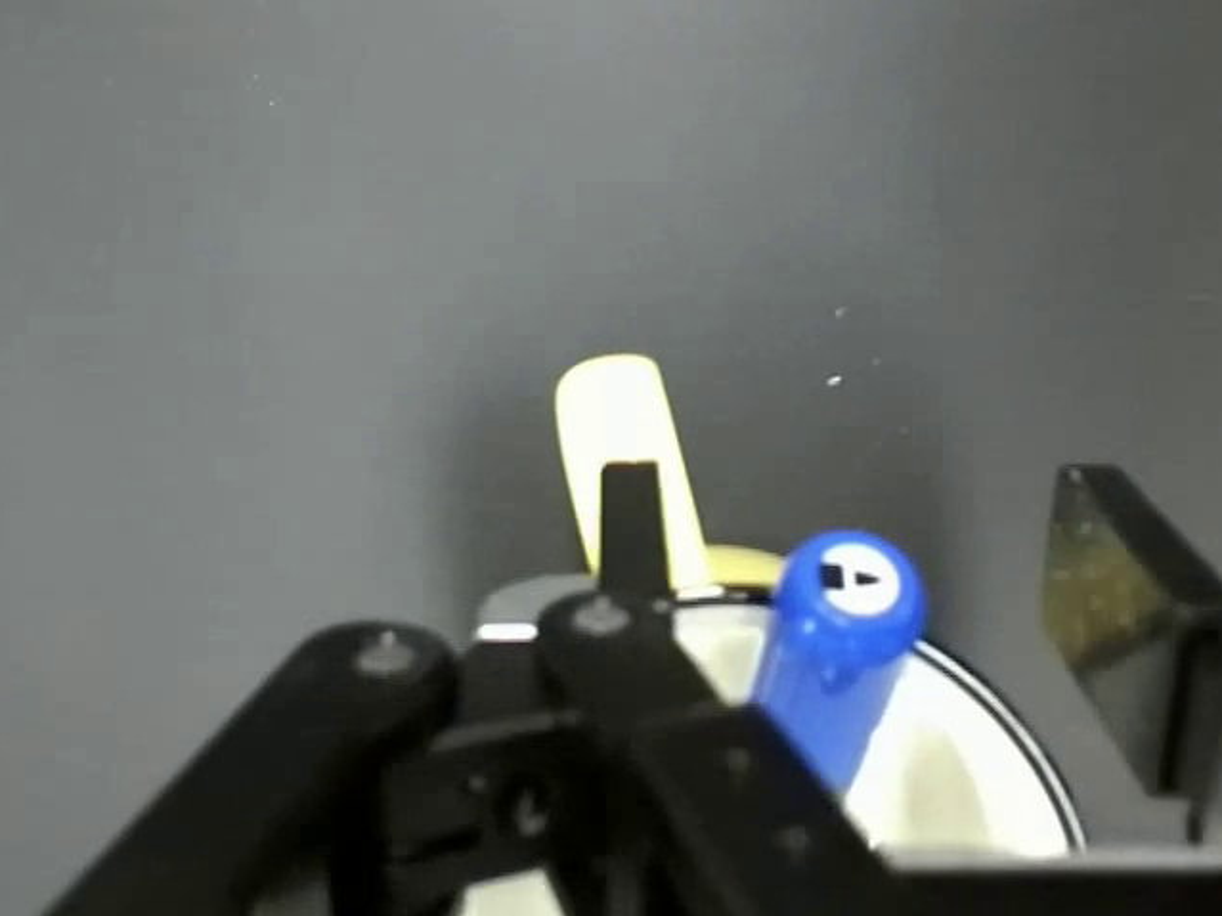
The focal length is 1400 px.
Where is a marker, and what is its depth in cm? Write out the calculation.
Pixel: (848, 616)
Edge pixels: (771, 623), (894, 681)
Size in the image = √((894 - 771)² + (681 - 623)²) = 136 px
Actual size ≈ 1.5 cm
Distance from the camera = focal length · actual size / size in the image = 1400 · 1.5 / 136 = 15.4 cm
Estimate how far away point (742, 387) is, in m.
0.267
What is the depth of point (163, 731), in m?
0.272
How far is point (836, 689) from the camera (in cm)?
15.5
